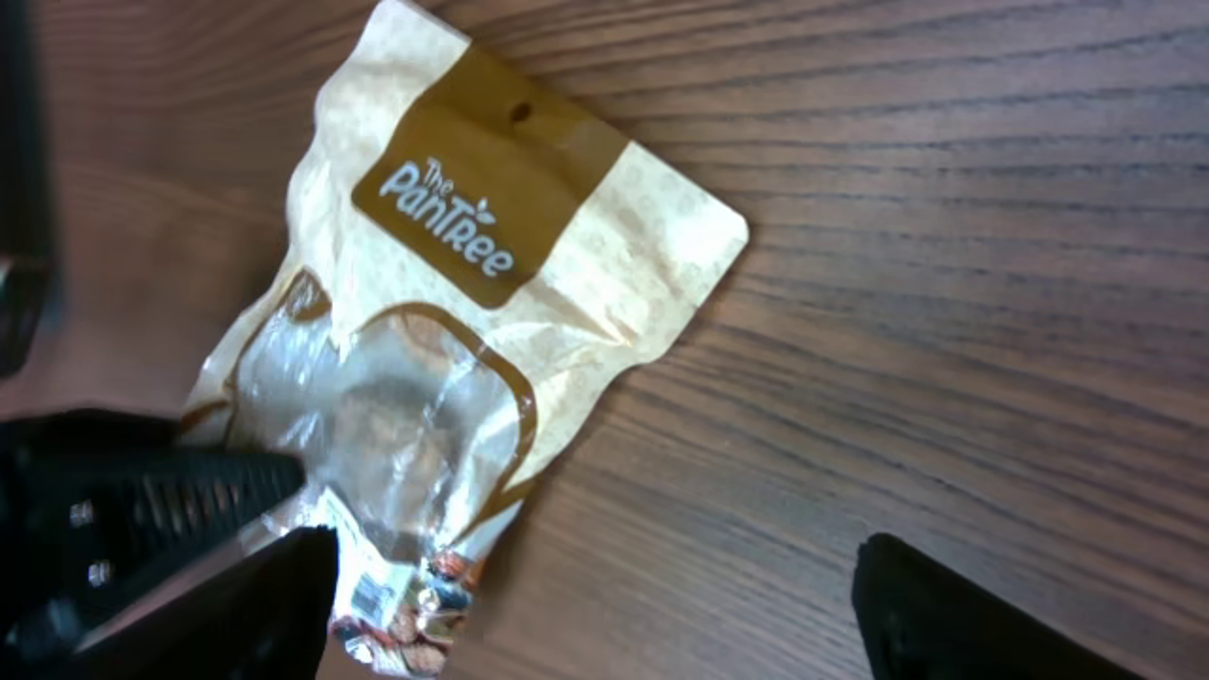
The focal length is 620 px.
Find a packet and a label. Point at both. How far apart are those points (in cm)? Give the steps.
Packet: pixel (510, 257), depth ~ 19.9 cm
Label: pixel (484, 176), depth ~ 19.9 cm
Offset in the image plane ~ 2.8 cm
Depth offset = 19.9 - 19.9 = 0.0 cm
Straight-line distance = sqrt(offset in the image plane**2 + depth offset**2) = sqrt(2.8**2 + 0.0**2) = 2.8 cm
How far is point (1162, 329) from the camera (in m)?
0.136
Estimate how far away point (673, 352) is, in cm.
20.1
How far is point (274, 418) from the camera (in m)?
0.238
